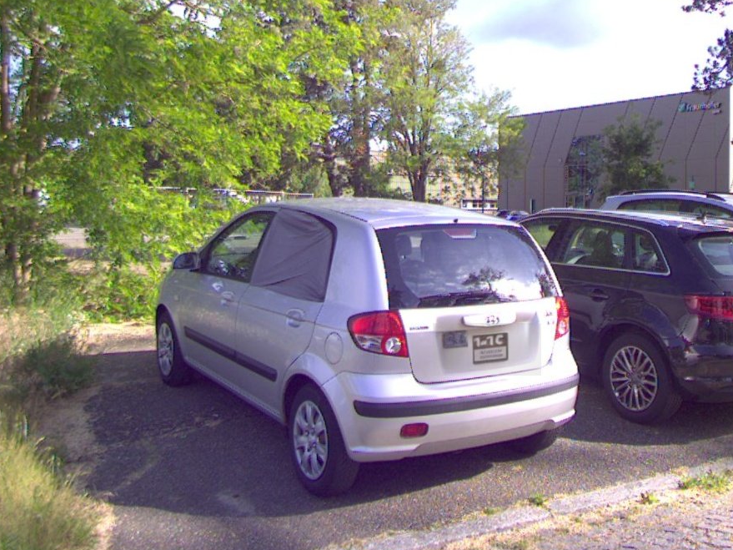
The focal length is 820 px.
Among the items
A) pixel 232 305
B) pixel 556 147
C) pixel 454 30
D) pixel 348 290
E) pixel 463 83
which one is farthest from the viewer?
pixel 556 147

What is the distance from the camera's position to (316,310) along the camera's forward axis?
4349 millimetres

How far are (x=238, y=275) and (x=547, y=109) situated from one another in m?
73.0

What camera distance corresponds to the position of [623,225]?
6168 millimetres

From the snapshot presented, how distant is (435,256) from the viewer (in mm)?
5833

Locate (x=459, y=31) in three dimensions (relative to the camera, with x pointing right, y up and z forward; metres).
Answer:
(5.44, 13.63, 46.57)

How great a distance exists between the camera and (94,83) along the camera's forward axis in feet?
19.3

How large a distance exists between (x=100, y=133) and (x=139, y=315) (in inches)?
111

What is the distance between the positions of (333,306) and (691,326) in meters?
2.60

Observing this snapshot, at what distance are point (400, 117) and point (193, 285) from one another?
1617 inches

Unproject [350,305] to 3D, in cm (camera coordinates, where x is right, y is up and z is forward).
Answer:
(-7, -14, 413)

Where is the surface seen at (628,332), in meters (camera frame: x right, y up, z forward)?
(1.89, -0.39, 5.86)

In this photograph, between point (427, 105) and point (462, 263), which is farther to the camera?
point (427, 105)

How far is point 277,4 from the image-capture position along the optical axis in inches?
369

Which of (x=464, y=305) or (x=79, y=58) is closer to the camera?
(x=464, y=305)

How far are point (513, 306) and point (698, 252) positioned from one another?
71.1 inches

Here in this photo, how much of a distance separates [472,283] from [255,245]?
1357 millimetres

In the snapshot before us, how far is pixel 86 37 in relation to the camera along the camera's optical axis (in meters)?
6.30

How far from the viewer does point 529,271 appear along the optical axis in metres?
4.84

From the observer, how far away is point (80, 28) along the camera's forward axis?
6.42 m

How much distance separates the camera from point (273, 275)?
4.89 metres

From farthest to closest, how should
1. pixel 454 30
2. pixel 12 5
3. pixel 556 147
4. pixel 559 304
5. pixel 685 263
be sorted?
1. pixel 556 147
2. pixel 454 30
3. pixel 12 5
4. pixel 685 263
5. pixel 559 304

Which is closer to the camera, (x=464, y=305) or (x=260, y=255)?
(x=464, y=305)
